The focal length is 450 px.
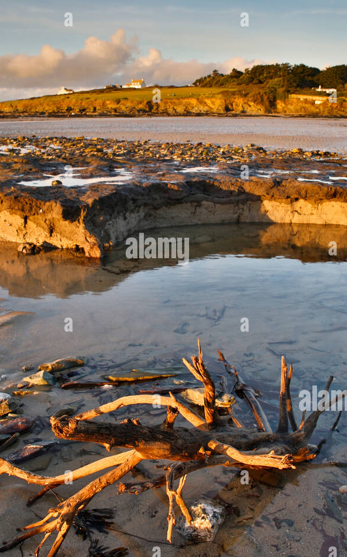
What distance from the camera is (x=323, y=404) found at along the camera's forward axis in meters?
4.02

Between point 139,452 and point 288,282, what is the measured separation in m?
5.73

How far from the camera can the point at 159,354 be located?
211 inches

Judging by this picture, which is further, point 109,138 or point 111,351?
point 109,138

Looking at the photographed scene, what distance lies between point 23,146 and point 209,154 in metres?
10.9

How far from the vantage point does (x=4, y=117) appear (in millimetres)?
73561

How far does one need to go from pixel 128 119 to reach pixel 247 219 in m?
51.5

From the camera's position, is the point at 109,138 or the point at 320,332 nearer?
the point at 320,332

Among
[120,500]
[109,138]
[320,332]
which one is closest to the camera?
[120,500]

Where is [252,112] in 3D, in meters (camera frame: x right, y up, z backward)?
(12.26, 25.82, -69.49)

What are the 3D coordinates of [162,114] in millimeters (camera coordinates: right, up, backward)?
(-1694, 25849, -69792)

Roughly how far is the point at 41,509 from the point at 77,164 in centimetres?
1386

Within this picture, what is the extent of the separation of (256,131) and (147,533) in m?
36.1

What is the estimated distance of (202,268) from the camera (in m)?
8.70

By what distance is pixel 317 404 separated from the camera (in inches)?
174

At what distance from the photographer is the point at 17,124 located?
49550mm

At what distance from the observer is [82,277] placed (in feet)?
25.8

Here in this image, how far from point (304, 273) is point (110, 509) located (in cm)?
638

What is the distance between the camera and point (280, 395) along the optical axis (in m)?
3.75

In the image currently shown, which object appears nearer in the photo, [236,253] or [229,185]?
[236,253]

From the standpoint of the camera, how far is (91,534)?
2.90 meters

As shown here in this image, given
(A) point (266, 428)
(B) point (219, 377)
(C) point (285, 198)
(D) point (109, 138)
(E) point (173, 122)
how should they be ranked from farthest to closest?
(E) point (173, 122) > (D) point (109, 138) > (C) point (285, 198) > (B) point (219, 377) > (A) point (266, 428)

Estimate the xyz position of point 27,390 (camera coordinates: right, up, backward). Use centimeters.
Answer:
(-147, -112, -443)
